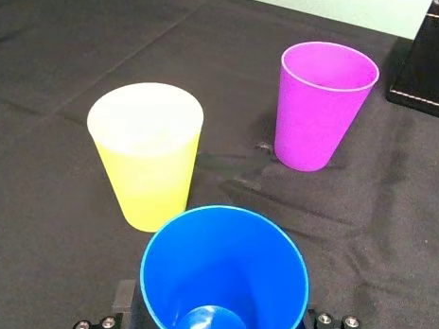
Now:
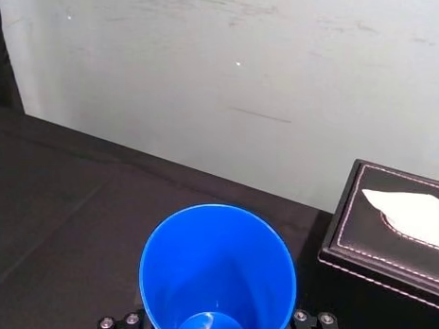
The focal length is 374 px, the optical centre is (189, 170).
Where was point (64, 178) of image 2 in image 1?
[155, 6]
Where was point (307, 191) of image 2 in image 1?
hidden
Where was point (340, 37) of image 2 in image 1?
out of view
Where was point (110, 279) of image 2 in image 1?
[215, 67]
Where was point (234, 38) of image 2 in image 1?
out of view
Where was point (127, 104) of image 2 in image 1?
out of view
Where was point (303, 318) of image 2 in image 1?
on the gripper
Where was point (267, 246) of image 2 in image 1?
on the gripper
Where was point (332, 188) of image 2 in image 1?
hidden
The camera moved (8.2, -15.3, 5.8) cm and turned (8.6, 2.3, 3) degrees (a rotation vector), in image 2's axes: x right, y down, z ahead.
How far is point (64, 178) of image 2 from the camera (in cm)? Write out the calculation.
Same point in image 1: (155, 6)
Lens distortion: small
Without the rotation = (155, 6) rotated by (-8.6, -2.3, -3) degrees = (135, 71)
Shift in y = 71 - 178 = -107 px
Pixels from centre = 71 - 170 = -99 px
Depth = (focal length * move down - pixels from centre * move ahead) / shift = (374 * (-15.3) - (-99) * 5.8) / (-107) = (-5722.2 - (-574.2)) / (-107) = -5148 / (-107) = 48.1 cm
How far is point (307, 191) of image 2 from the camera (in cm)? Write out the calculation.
Same point in image 1: hidden, so can't triangulate
Estimated depth ~ 73.9 cm
